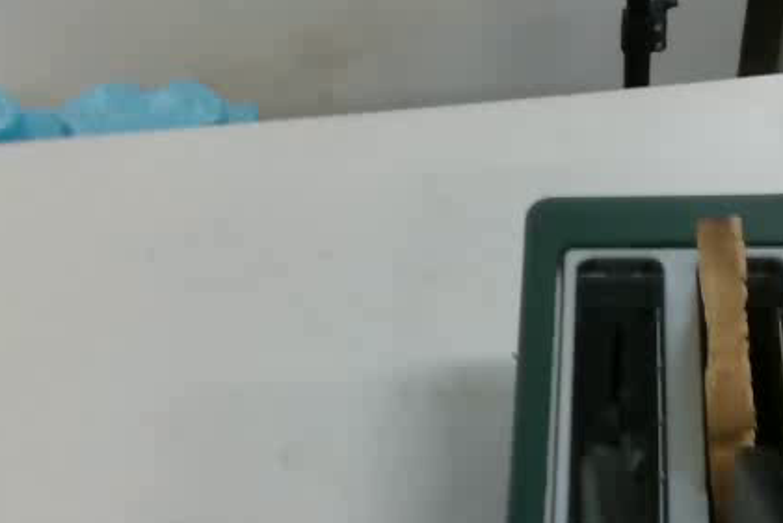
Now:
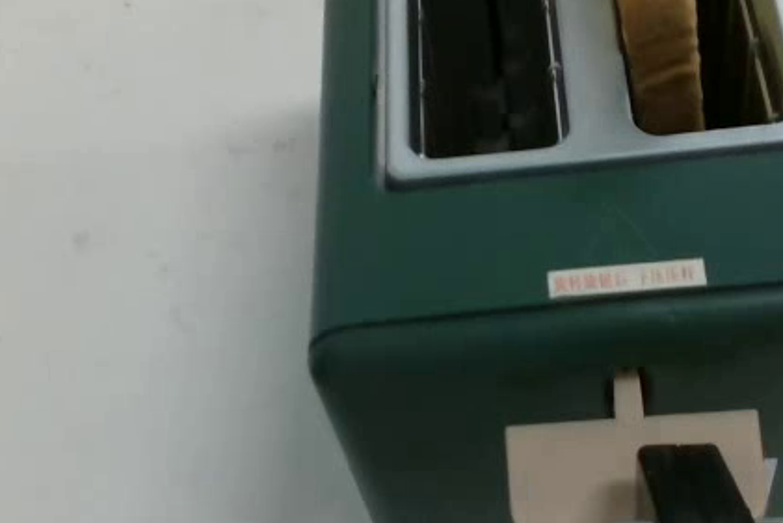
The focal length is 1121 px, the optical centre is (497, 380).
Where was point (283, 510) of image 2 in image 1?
out of view
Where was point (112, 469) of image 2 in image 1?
out of view
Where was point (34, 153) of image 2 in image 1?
[251, 375]
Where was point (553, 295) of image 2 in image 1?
out of view
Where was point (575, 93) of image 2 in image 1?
[677, 516]
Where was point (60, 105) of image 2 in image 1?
[272, 336]
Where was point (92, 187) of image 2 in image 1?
[293, 410]
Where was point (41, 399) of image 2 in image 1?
out of view
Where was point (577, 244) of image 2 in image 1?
out of view
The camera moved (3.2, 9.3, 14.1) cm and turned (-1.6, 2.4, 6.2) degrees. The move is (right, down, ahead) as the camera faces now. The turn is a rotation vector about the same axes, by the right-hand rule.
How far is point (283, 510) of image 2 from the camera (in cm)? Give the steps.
In image 1: out of view, so can't triangulate
Depth ≈ 38.5 cm
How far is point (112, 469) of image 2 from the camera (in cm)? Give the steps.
In image 1: out of view, so can't triangulate
Depth ≈ 39.9 cm
